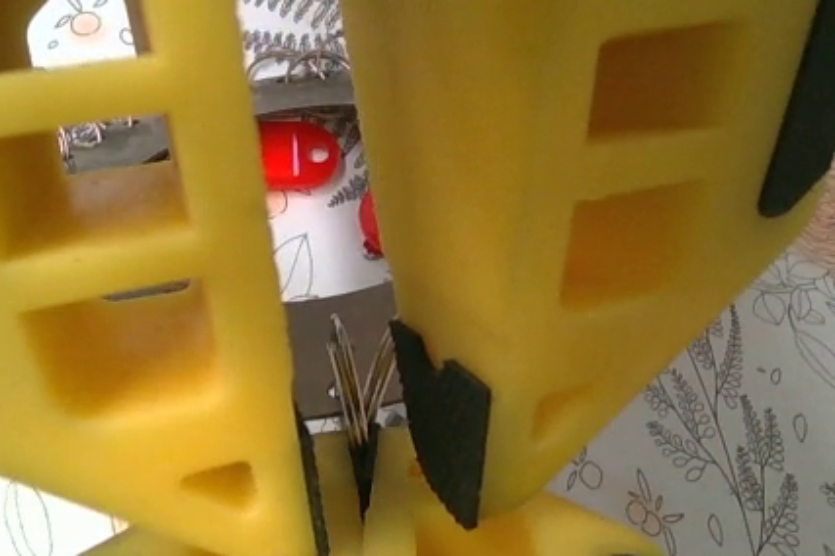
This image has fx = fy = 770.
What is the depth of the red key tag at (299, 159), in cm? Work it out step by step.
True size ≈ 1.9 cm
Edge pixels: (299, 122), (299, 188)
Size in pixels = 188 − 122 = 66 px
Depth = focal length × true size ÷ size in pixels = 770 × 1.9 ÷ 66 = 22.2 cm
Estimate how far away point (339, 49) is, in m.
0.23
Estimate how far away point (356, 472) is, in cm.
8.0
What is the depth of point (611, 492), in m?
0.18
